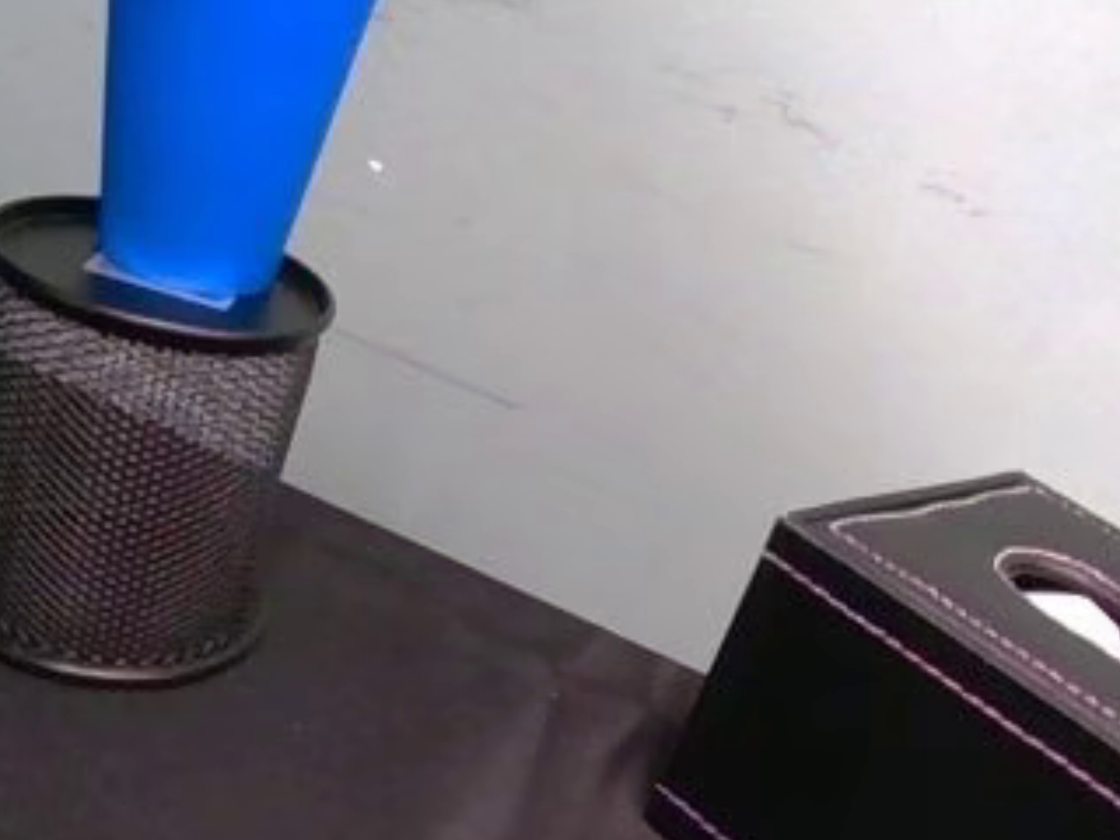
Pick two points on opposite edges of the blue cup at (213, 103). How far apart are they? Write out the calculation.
True size ≈ 5.0 cm
Edge pixels: (108, 68), (324, 140)
Apparent size = √((324 - 108)² + (140 - 68)²) = 228 px
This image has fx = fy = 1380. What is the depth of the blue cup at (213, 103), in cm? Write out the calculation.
Distance from the camera = focal length × true size / apparent size = 1380 × 5.0 / 228 = 30.3 cm
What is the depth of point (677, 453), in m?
0.696
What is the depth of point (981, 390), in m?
0.632
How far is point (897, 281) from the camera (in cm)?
62.7
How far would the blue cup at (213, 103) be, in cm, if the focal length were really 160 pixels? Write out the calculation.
Distance from the camera = focal length × true size / apparent size = 160 × 5.0 / 228 = 3.5 cm
